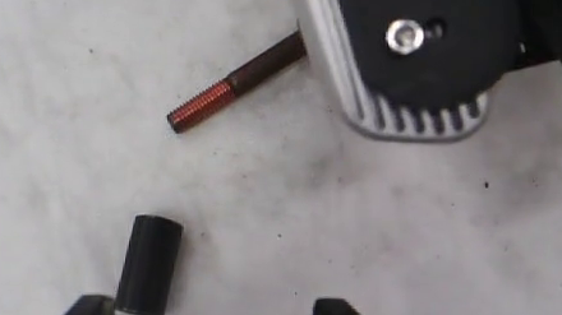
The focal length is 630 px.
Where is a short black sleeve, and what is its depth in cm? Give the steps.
Location: (148, 264)
Edge pixels: (125, 260), (174, 272)
Size in the image = √((174 - 125)² + (272 - 260)²) = 50 px
True size ≈ 1.7 cm
Depth = focal length × true size / size in the image = 630 × 1.7 / 50 = 21.4 cm
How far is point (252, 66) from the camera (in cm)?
23.8
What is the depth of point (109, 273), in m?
0.227
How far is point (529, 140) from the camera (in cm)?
24.4
